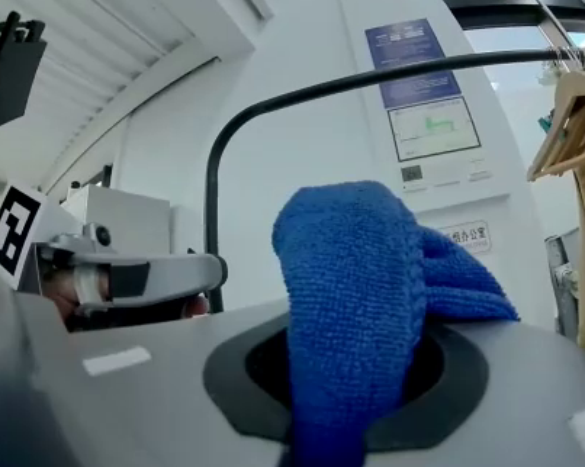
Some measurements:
1. Depth to the spot at (404, 71), please. Measure in m.
0.257 metres
2. Next, the distance between the spot at (199, 193) and the spot at (489, 174). Measure in m.
1.231 metres
3. How far is the spot at (321, 166) from me, looking through this camera? Measure in m.
0.794 metres
